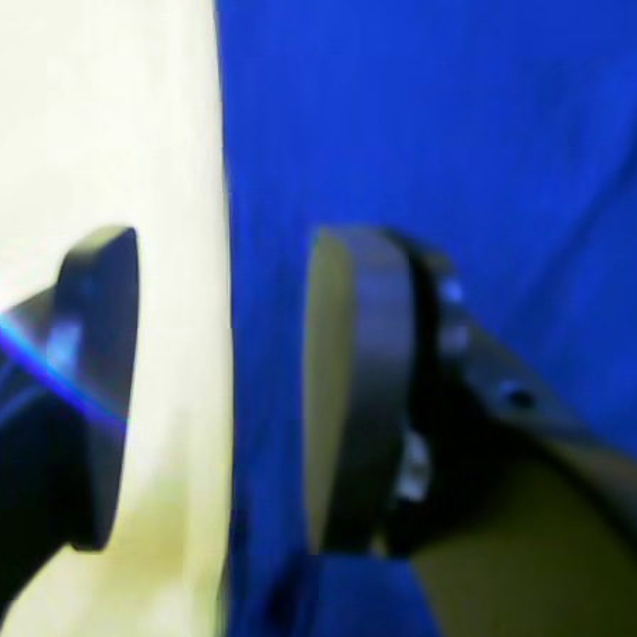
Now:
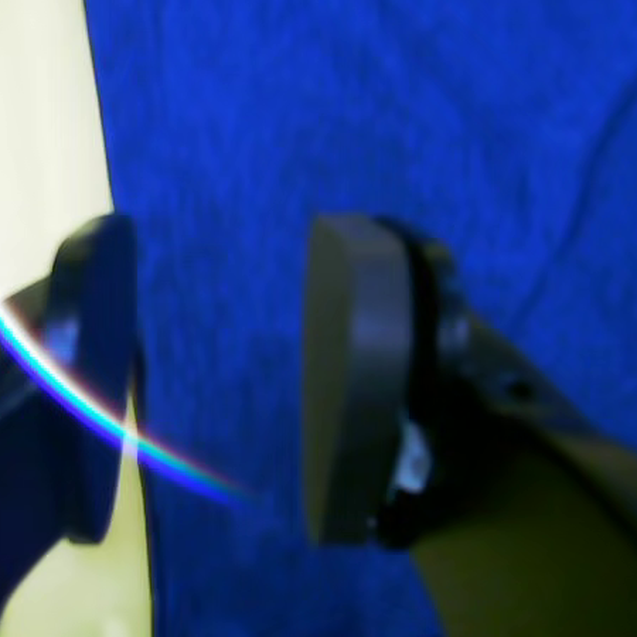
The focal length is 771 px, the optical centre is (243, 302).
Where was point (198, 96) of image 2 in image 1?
[292, 27]
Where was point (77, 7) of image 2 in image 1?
out of view
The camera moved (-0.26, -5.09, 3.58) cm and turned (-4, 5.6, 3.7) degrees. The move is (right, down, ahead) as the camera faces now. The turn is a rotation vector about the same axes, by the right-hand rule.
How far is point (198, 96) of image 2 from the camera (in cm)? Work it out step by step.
Match in image 1: (292, 27)
Lens distortion: small
With the camera's turn undone = (292, 27) rotated by (4, -5.6, -3.7) degrees = (197, -35)
Parallax in y = -35 − 96 = -131 px
Pixels from centre = -35 − 302 = -337 px
Depth = (focal length × move down − pixels from centre × move ahead) ÷ parallax = (771 × (-5.09) − (-337) × 3.58) ÷ (-131) = (-3924.39 − (-1206.46)) ÷ (-131) = -2717.93 ÷ (-131) = 20.7 cm
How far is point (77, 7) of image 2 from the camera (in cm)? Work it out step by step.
Match in image 1: out of view, so can't triangulate
Estimated depth ≈ 19.1 cm
